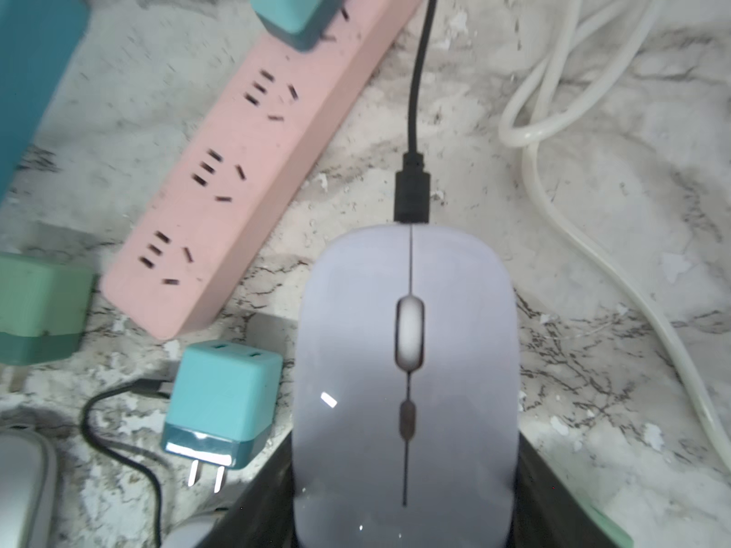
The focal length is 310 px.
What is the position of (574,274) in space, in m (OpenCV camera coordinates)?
(0.107, 0.000, 0.147)

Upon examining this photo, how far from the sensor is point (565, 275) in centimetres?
14.7

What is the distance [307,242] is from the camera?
6.54 inches

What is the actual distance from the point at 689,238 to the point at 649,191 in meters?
0.03

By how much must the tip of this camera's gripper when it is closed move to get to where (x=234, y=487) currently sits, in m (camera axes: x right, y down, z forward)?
(-0.076, 0.052, 0.069)

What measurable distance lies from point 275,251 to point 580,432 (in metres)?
0.18

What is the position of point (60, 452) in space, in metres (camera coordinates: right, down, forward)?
(-0.159, 0.087, 0.178)

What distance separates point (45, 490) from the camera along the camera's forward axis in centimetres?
16.7

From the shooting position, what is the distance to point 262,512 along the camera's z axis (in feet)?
0.22

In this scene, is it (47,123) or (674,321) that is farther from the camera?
(47,123)

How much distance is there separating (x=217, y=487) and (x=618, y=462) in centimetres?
19.8

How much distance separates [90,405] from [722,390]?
0.32 metres

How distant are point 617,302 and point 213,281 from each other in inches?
7.71

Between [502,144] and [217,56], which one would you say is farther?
[217,56]

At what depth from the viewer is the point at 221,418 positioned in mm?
140

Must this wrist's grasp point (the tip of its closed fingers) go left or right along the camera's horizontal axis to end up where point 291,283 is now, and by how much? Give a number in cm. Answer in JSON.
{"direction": "left", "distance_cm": 4.8}

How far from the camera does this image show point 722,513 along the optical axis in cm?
13.1

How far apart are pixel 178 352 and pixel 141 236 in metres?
0.06

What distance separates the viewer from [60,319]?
0.17 meters

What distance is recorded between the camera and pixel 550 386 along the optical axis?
0.14m

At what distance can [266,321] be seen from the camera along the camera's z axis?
167mm

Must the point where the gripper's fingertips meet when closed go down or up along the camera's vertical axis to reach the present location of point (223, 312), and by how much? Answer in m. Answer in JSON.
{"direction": "up", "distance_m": 0.031}

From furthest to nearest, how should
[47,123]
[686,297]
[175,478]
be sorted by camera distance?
[47,123]
[175,478]
[686,297]

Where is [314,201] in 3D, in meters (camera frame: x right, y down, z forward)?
(-0.027, -0.036, 0.167)

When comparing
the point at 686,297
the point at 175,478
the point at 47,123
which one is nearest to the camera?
the point at 686,297

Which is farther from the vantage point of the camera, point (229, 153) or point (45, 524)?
point (45, 524)

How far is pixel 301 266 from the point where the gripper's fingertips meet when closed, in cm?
9.9
